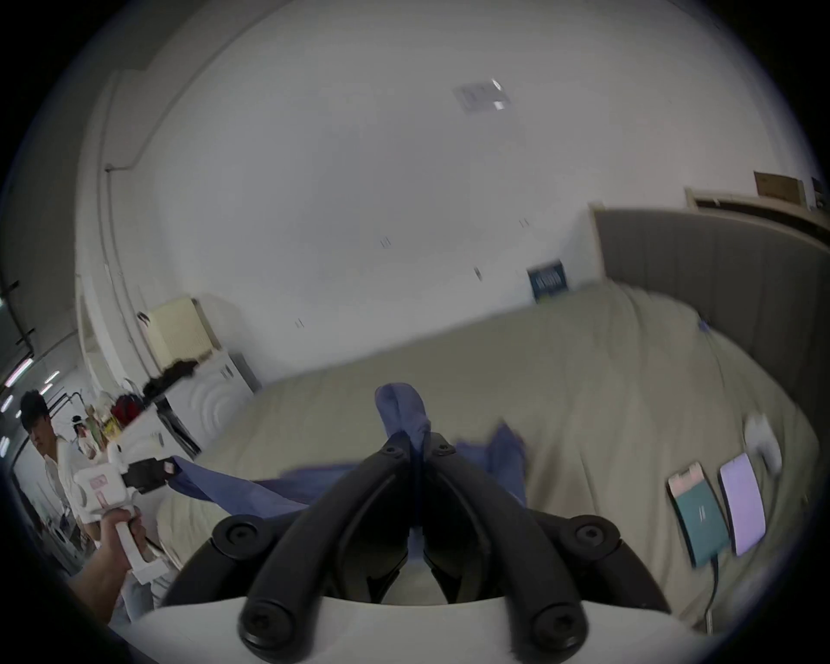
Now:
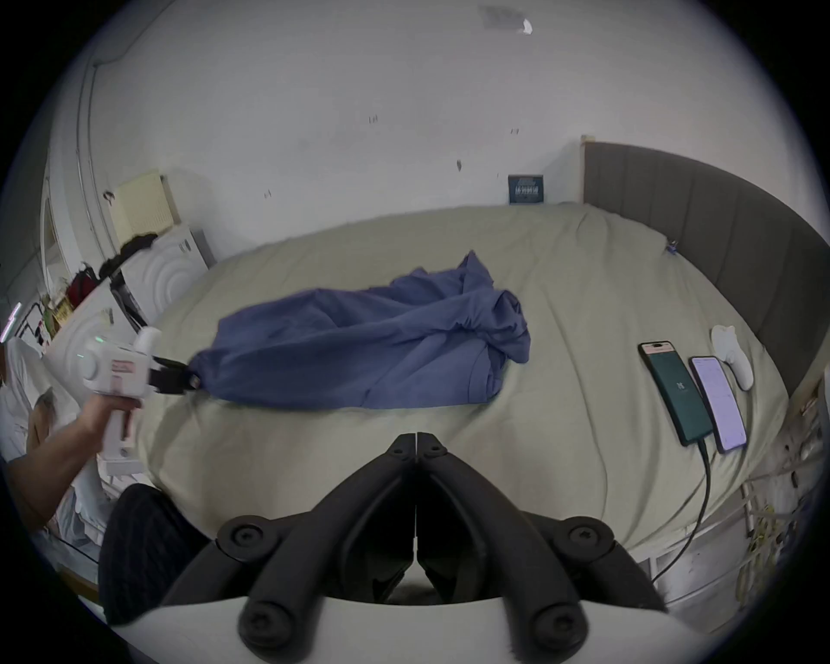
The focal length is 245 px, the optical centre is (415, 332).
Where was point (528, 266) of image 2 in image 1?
[560, 414]
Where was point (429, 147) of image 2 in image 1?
[444, 261]
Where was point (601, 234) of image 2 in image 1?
[631, 333]
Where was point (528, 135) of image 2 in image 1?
[536, 222]
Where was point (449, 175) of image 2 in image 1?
[470, 285]
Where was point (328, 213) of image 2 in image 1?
[361, 339]
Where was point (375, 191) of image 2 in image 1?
[402, 314]
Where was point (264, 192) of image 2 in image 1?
[296, 321]
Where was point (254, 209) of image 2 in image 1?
[289, 337]
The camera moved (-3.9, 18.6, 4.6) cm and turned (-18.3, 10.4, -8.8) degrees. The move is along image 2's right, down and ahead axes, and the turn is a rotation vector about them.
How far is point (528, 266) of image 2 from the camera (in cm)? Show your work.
In image 1: (560, 414)
Lens distortion: too large to triangulate
Estimated depth ≈ 45.2 cm
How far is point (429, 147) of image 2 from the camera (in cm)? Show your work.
In image 1: (444, 261)
Lens distortion: too large to triangulate
Estimated depth ≈ 88.2 cm
